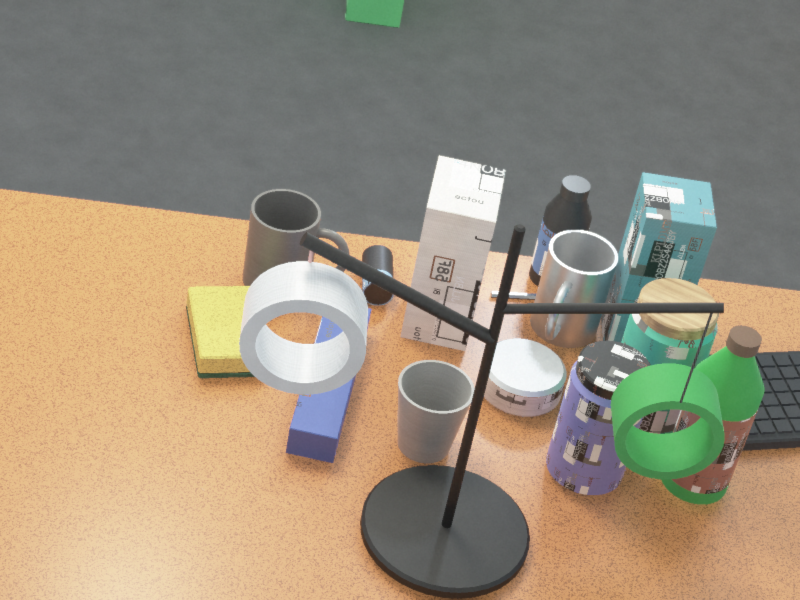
The segment joining the jar at pixel <590, 420> and the mug at pixel <282, 231> has a length of 0.37 m.
Along the camera's viewing axis, the can at pixel <525, 378> is 1.82 m out.
The jar at pixel <590, 420> lies at roughly 1.69 m from the camera.
The distance from the camera to point <348, 189> exceeds that to the mug at pixel <282, 231> by 1.61 m.
